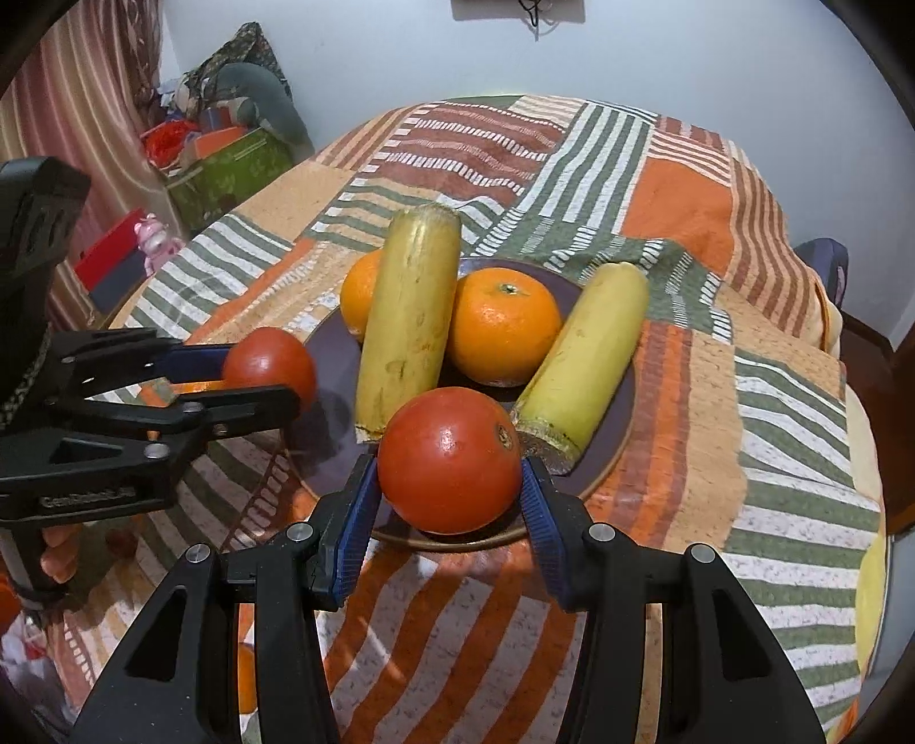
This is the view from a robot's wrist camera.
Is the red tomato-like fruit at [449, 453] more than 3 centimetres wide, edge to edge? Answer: yes
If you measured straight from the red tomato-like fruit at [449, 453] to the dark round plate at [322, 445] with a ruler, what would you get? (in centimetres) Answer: 9.5 centimetres
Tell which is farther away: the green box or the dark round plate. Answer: the green box
